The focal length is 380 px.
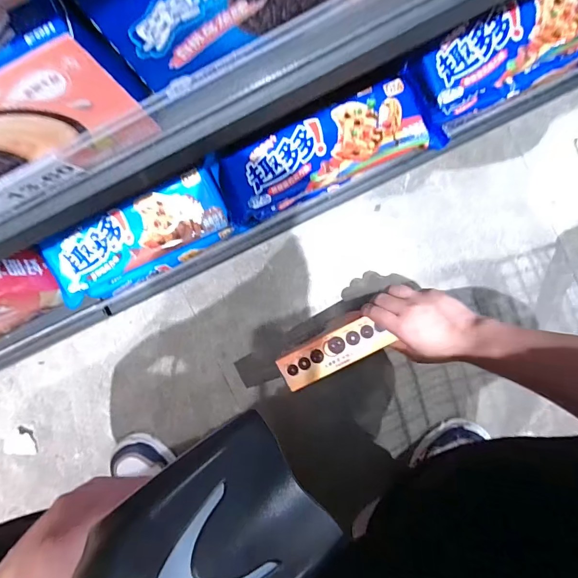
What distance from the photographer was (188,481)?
0.144 meters

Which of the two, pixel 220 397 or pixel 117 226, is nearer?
pixel 117 226

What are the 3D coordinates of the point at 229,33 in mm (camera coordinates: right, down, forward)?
(-33, -142, 209)

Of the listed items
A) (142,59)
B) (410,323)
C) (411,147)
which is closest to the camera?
(142,59)

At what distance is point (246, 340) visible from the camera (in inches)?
25.75

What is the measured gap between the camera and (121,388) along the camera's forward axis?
0.671m

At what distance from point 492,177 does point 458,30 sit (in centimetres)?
30.8

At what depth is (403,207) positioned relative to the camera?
0.633 m

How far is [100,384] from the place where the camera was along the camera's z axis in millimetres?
674

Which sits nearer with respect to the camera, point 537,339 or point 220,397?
point 537,339

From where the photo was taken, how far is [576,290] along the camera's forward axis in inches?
24.57

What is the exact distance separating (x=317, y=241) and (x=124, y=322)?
1.201 feet

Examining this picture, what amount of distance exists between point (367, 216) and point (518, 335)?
0.974ft

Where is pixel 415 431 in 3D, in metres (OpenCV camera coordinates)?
(0.217, 0.245, 0.653)

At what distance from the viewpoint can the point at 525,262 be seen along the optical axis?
2.051 ft

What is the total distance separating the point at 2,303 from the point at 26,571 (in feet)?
0.925

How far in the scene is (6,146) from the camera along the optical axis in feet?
0.641

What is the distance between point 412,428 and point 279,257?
1.222 ft

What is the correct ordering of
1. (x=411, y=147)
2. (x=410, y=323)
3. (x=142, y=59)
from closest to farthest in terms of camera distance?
(x=142, y=59), (x=411, y=147), (x=410, y=323)

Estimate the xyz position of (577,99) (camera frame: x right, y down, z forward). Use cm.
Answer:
(44.9, -29.4, 59.9)

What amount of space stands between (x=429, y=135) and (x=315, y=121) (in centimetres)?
11.7

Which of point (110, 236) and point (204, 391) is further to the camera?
point (204, 391)

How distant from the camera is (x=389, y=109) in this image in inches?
15.26
